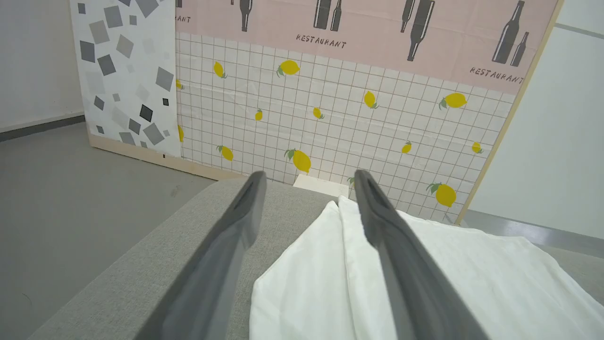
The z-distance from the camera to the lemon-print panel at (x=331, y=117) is 90cm.
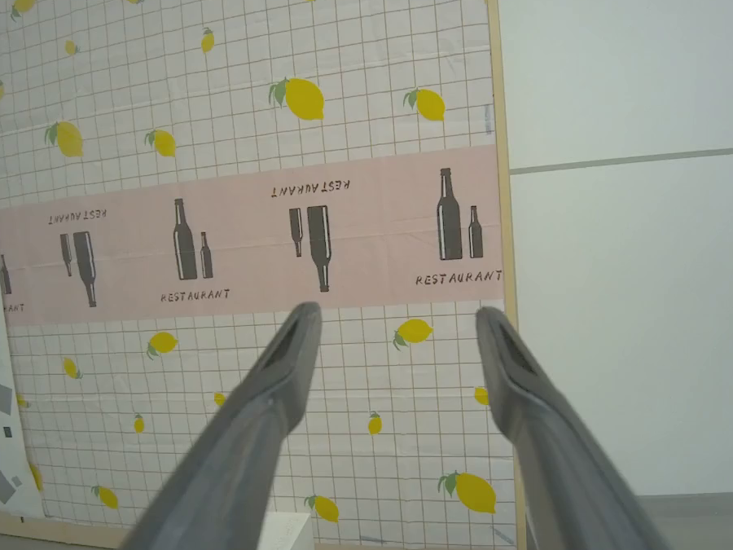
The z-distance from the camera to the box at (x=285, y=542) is 83cm.
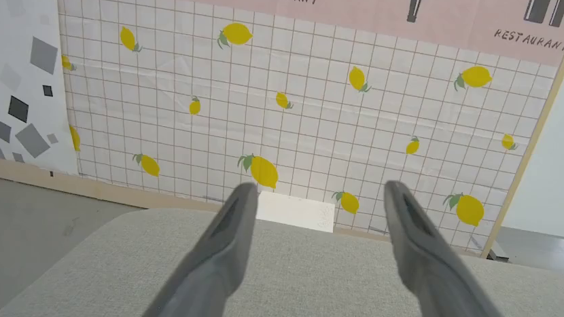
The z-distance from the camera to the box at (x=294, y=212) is 91cm.
